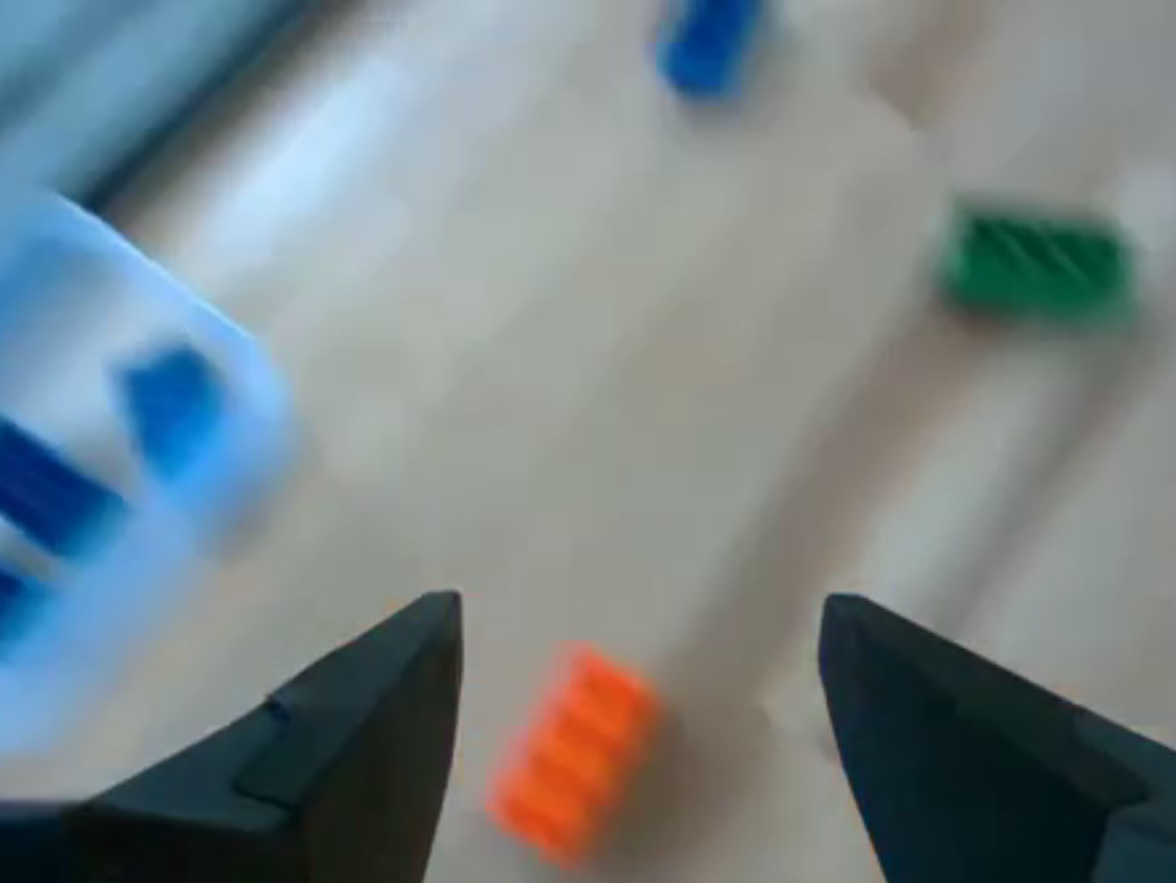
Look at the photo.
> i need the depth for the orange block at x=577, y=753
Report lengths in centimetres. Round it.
approx. 29 centimetres
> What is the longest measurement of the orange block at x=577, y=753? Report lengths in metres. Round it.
approx. 0.07 metres
